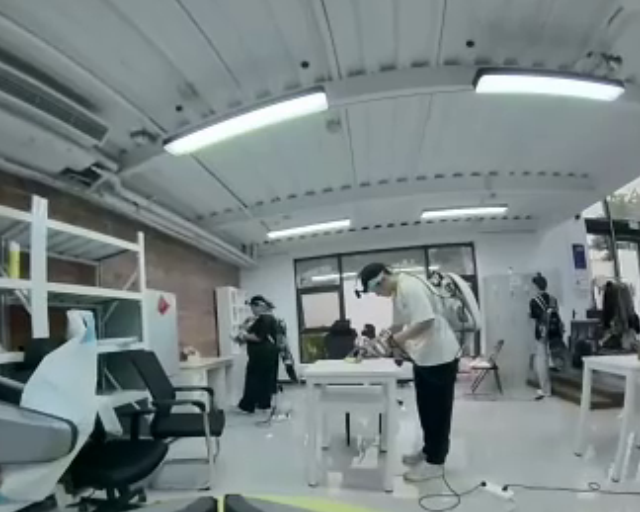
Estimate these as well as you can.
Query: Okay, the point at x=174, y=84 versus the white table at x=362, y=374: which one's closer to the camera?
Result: white table at x=362, y=374
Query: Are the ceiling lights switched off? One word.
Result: No
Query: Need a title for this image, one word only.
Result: Workspace
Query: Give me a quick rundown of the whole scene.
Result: It's a bright indoor workspace with a white ceiling, long light fixtures and a shiny pale floor. A person in a white T-shirt and dark cap leans over a white table in the middle, with other people wearing backpacks further back. Metal shelving and black office chairs are on the left, and another white table is on the right.
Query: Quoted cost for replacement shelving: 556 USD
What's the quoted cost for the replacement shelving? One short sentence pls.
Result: The quoted cost is 556 USD.
